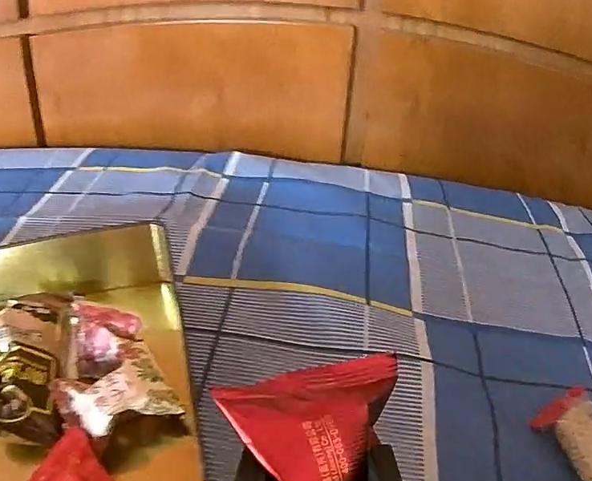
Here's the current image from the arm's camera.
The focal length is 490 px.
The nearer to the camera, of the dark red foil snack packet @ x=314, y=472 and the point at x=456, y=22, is the dark red foil snack packet @ x=314, y=472.
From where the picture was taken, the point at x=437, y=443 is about 0.249 meters away.
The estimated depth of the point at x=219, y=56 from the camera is 0.494 meters.
